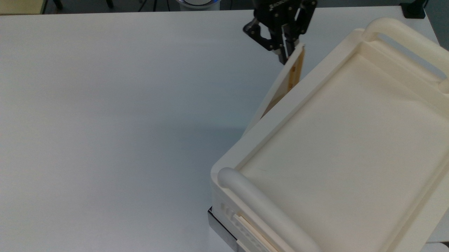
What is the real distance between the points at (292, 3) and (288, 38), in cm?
6.4
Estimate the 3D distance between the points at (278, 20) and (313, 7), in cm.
7.0
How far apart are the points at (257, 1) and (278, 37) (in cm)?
7.6
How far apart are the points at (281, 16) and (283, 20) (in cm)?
0.9
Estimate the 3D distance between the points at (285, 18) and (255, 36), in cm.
5.8
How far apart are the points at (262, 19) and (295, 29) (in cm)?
6.6
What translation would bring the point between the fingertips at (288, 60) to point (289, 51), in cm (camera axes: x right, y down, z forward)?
0.0, -1.5, -0.9
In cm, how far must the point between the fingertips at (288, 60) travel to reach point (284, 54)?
2.7
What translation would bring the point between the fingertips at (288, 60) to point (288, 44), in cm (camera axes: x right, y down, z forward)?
-0.3, -2.4, -2.0
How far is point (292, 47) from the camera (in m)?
0.559
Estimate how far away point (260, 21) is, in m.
0.514
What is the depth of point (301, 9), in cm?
53.4
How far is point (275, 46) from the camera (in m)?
0.552
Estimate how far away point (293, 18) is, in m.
0.521
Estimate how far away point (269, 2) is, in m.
0.479
